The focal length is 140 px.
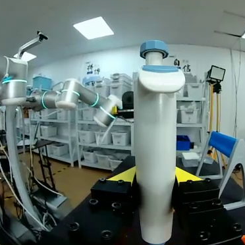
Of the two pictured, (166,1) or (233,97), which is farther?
(233,97)

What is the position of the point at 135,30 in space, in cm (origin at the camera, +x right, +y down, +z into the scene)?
(15.5, -168.9, 216.5)

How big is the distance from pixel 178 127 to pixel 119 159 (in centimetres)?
128.8

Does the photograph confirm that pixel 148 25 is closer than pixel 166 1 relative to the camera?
No

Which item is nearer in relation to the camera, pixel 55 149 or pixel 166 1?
pixel 166 1

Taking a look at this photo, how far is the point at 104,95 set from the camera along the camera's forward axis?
8.096 ft

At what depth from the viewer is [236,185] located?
0.444 metres

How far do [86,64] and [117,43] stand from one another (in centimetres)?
95.3

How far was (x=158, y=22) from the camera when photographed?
1.834 meters

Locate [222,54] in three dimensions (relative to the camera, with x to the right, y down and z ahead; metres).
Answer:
(2.067, -1.499, 2.136)

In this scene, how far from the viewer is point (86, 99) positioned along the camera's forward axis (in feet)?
2.966

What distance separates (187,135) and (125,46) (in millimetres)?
2364

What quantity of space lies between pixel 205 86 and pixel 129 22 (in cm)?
168.8

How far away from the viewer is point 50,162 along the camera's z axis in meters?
2.892

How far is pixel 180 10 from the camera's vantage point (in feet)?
4.594

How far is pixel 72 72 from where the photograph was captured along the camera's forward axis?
10.910 feet

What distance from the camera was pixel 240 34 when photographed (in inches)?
56.92
